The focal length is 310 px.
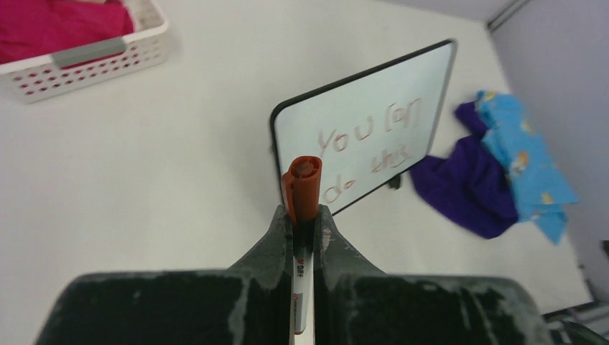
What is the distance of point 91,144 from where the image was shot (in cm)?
41.1

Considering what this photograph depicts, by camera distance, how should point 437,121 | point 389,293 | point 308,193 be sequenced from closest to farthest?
1. point 389,293
2. point 308,193
3. point 437,121

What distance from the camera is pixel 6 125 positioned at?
386 millimetres

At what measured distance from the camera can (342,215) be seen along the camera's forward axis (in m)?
0.49

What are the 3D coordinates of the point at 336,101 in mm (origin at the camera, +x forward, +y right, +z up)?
(342, 29, 79)

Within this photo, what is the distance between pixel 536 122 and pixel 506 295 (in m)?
0.92

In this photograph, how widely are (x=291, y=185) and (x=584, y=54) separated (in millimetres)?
861

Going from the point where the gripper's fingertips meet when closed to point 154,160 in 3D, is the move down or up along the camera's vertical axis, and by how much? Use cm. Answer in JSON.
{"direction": "up", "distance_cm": 3.7}

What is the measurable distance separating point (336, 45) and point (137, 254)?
501 mm

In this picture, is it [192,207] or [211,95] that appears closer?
[192,207]

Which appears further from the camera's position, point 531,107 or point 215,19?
point 531,107

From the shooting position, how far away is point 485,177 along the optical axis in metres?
0.57

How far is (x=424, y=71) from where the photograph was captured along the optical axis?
16.08 inches

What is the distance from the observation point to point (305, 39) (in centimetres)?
59.4

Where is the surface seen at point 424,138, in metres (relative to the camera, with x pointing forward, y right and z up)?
(0.509, 0.189, 0.058)

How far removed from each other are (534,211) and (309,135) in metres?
0.55

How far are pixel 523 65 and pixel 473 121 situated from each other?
31.2 cm

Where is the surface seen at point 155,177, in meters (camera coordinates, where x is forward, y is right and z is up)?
(0.423, -0.211, -0.006)

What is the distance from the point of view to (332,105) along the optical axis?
1.117 ft

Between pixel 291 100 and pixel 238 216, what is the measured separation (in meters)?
0.21

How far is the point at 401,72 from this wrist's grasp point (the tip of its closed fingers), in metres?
0.30

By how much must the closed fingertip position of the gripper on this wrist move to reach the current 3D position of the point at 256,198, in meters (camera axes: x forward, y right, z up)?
(0.310, -0.077, -0.017)

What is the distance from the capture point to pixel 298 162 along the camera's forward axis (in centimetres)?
11.2

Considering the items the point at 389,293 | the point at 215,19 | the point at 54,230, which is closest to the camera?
the point at 389,293

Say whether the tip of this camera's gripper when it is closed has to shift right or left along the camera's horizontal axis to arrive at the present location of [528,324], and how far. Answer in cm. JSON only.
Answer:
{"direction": "right", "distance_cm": 2.4}

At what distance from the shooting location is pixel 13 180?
14.57 inches

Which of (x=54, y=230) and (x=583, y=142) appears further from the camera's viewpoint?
(x=583, y=142)
